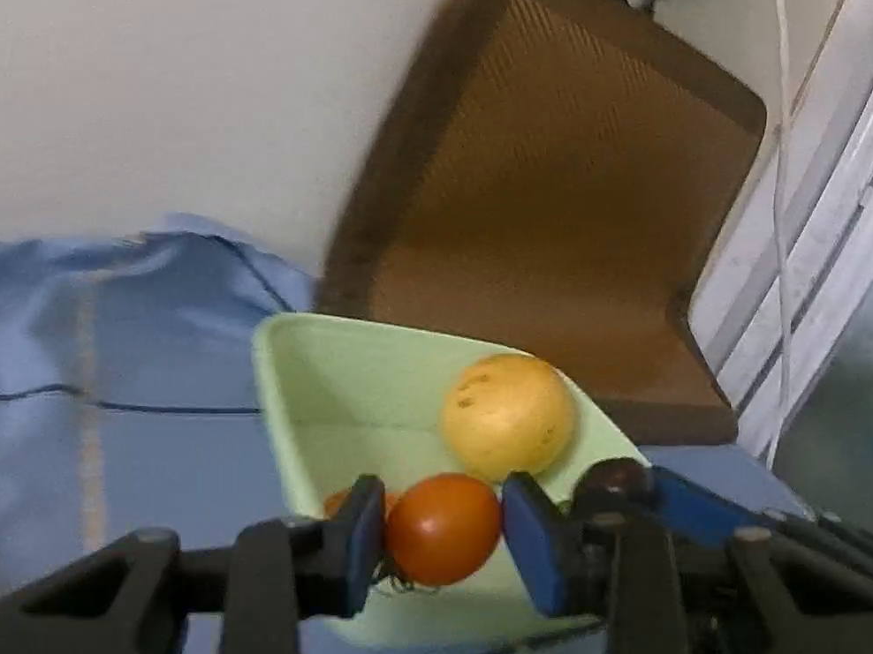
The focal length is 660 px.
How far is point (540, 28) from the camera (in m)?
0.364
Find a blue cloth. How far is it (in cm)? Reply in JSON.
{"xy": [26, 346], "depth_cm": 26.3}
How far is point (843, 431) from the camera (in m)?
0.535
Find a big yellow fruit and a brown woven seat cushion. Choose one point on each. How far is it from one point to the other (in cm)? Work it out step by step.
Big yellow fruit: pixel (507, 414), depth ~ 29.7 cm
Brown woven seat cushion: pixel (542, 199), depth ~ 44.6 cm
Offset across the image ~ 13.6 cm
Depth offset = 44.6 - 29.7 = 14.9 cm
Total distance = sqrt(offset across the image**2 + depth offset**2) = sqrt(13.6**2 + 14.9**2) = 20.2 cm
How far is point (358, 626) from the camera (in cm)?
19.9
